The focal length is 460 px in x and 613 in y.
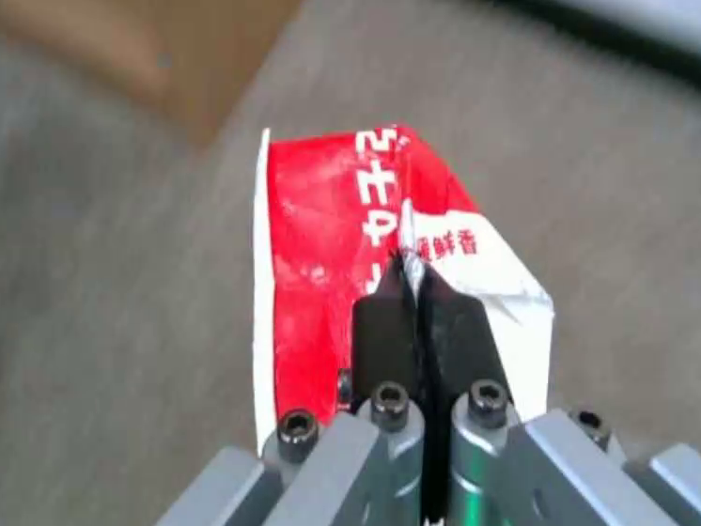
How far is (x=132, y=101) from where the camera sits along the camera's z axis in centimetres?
52.5

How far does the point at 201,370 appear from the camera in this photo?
1.389ft

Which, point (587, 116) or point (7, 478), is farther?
point (587, 116)

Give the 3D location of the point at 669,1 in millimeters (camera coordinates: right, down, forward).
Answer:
(369, -227, 522)

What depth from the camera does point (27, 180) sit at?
494 mm

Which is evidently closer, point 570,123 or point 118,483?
point 118,483

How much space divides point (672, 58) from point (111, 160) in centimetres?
66.4

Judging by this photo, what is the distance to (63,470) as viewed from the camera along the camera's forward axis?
38.8cm

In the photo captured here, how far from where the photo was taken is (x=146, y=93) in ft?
1.64

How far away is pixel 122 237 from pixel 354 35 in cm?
33.4

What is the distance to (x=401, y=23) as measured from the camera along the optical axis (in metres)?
0.61

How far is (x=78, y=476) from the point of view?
0.39m

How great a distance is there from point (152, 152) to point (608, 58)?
1.859 feet

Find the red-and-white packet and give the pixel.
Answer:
(330, 266)

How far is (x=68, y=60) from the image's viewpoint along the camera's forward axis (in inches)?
20.68

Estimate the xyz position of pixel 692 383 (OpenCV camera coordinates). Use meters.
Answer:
(0.328, 0.087, 0.423)

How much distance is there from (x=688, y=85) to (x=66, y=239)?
0.73 m

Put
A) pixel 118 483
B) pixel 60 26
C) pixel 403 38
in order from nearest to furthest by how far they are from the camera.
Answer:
pixel 118 483, pixel 60 26, pixel 403 38
